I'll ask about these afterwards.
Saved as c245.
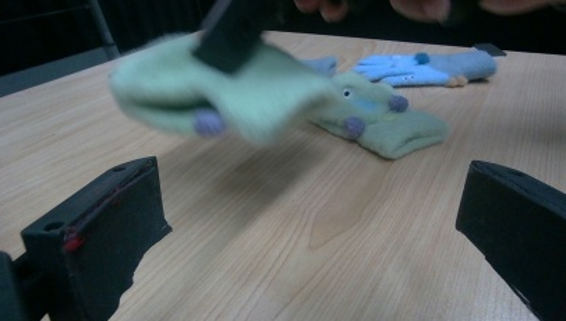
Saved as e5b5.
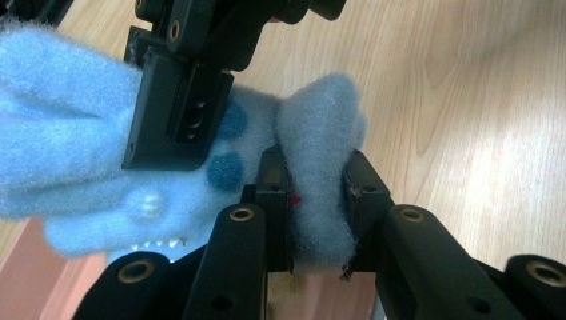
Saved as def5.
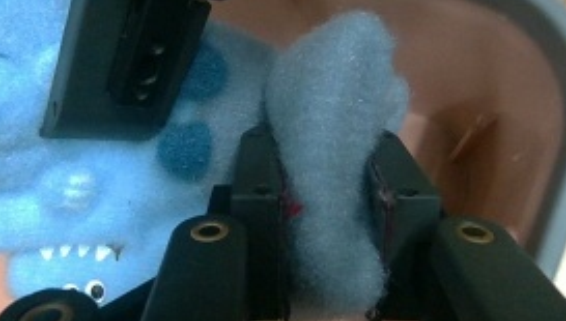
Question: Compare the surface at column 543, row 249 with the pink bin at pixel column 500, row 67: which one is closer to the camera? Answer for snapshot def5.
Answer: The surface at column 543, row 249

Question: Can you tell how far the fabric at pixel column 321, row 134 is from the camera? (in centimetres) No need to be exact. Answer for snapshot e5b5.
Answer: 9 centimeters

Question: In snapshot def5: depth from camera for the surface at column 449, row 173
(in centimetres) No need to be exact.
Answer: 18 centimeters

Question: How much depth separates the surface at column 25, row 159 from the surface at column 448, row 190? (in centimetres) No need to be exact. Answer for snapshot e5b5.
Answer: 12 centimeters

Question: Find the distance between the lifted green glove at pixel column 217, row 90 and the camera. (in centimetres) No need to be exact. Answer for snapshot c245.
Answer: 14 centimeters

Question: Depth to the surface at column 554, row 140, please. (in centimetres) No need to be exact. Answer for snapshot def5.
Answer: 11 centimeters

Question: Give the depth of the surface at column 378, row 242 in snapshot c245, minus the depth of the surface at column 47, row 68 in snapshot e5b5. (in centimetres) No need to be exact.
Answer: 8 centimeters

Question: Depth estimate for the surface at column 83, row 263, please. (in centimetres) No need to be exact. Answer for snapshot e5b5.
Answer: 26 centimeters

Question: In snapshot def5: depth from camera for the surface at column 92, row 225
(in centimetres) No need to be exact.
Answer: 11 centimeters

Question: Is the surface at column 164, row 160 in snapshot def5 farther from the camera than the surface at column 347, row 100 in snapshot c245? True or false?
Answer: False

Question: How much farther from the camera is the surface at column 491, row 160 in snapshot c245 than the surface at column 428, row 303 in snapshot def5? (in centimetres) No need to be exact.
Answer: 12 centimeters

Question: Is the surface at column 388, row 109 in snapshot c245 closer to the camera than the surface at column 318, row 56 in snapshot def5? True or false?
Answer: False

